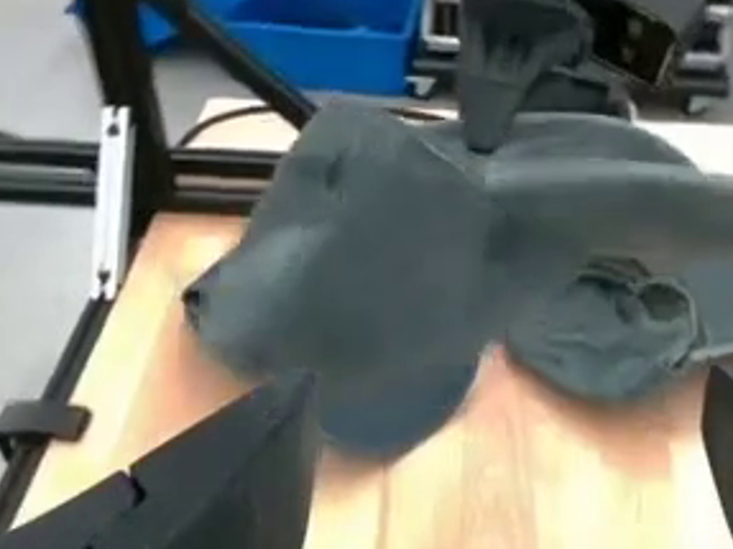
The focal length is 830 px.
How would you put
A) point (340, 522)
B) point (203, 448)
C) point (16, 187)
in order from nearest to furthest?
point (203, 448) → point (340, 522) → point (16, 187)

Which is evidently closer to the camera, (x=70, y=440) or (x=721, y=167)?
(x=70, y=440)

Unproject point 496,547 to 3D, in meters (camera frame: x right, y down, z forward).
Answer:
(0.082, 0.169, 0.505)

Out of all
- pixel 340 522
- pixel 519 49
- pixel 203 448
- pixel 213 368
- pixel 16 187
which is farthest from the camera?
pixel 16 187

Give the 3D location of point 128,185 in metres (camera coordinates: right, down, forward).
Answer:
(-0.194, -0.074, 0.687)

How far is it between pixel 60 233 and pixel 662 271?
1.68 m

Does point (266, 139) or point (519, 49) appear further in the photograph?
point (266, 139)

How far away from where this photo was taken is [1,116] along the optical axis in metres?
2.46

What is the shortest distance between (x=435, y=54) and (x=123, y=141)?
1.86 m

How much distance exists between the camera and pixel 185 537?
0.213ft

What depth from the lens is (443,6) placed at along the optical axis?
2.35 meters

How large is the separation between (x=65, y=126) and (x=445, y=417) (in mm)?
2120

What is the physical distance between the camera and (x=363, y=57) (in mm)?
2371

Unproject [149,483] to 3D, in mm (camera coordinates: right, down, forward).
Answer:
(-19, 18, 72)

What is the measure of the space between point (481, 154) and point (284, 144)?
46.1 centimetres

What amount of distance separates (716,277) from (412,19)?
1.96 meters

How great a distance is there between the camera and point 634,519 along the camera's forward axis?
513 millimetres

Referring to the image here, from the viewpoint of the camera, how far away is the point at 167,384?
23.83 inches

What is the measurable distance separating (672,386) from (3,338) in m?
1.53

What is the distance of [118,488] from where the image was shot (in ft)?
0.23

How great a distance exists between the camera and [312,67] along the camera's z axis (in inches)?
95.81

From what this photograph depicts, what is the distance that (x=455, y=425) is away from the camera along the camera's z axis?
1.876 ft
